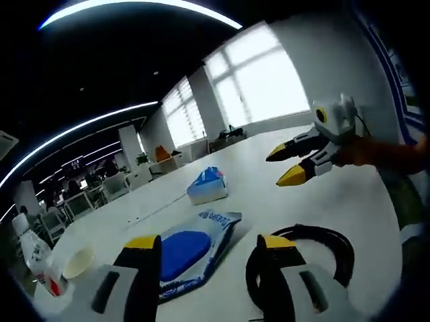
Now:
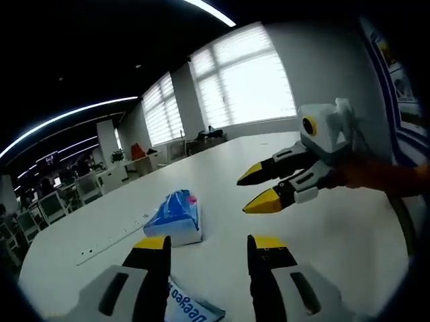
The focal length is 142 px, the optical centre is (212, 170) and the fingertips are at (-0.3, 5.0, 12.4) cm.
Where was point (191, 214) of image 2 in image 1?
[221, 177]
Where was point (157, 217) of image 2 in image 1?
[197, 180]
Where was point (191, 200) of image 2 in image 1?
[220, 174]
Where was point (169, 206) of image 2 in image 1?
[205, 174]
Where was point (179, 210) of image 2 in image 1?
[213, 175]
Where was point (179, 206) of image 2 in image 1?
[213, 174]
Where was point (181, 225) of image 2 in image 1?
[213, 185]
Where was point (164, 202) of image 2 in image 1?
[201, 174]
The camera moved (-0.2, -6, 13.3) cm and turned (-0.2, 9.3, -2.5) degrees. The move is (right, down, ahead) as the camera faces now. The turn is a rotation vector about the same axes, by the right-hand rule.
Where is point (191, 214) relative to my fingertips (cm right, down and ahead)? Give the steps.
Same point in image 1: (221, 177)
Lens distortion: small
Without the rotation = (221, 177) rotated by (0.2, -9.3, 2.5) degrees = (198, 176)
Parallax in y = 176 - 214 = -38 px
Pixels from centre = 176 - 170 = 6 px
Depth = (focal length × move down - pixels from centre × move ahead) / parallax = (142 × (-6) - 6 × 13.3) / (-38) = (-852 - 79.8) / (-38) = -931.8 / (-38) = 24.5 cm
Right of the camera ≈ -3.7 cm
Down from the camera ≈ 8.0 cm
Offset = (right, down, depth) - fingertips = (-3.7, 8.0, 24.5) - (-0.3, 5.0, 12.4) = (-3.4, 3.0, 12.1) cm
Between the fingers? no
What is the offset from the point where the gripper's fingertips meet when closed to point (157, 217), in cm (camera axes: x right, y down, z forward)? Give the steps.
Same point in image 1: (197, 180)
Lens distortion: too large to triangulate
Depth ≈ 24.4 cm
Right of the camera ≈ -10.3 cm
Down from the camera ≈ 8.8 cm
Offset = (right, down, depth) - fingertips = (-10.3, 8.8, 24.4) - (-0.3, 5.0, 12.4) = (-10.0, 3.8, 12.0) cm
Between the fingers? no
